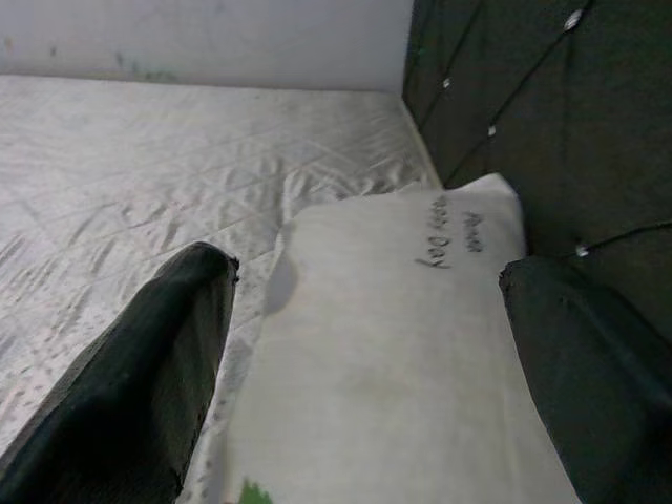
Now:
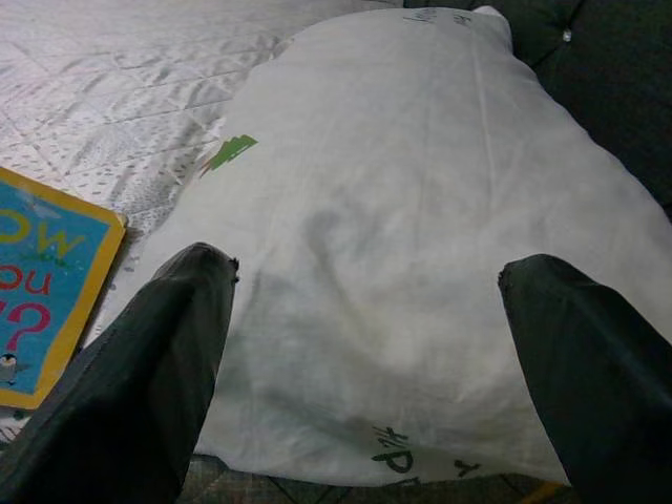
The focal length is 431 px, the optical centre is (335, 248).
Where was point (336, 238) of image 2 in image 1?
out of view
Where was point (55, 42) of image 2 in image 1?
[63, 196]
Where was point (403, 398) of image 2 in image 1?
out of view
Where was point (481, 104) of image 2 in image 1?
[514, 472]
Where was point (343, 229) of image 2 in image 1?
out of view
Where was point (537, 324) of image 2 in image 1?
on the gripper
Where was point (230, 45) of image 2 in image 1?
[235, 176]
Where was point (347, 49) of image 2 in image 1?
[363, 338]
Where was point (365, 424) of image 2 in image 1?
out of view
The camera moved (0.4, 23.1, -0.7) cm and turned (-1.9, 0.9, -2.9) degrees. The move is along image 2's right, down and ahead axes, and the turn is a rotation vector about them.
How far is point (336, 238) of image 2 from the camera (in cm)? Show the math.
Same point in image 1: out of view, so can't triangulate
Depth by eye ≈ 21.0 cm
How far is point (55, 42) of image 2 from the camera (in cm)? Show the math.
Same point in image 1: (63, 196)
Lens distortion: small
With the camera's turn undone = (63, 196) rotated by (1.9, -0.9, 2.9) degrees = (55, 167)
Shift in y = 167 − 42 = 125 px
Pixels from centre = 167 − 248 = -81 px
Depth = (focal length × move down − pixels from centre × move ahead) ÷ shift = (431 × 23.1 − (-81) × (-0.7)) ÷ 125 = (9956.1 − 56.7) ÷ 125 = 9899.4 ÷ 125 = 79.2 cm
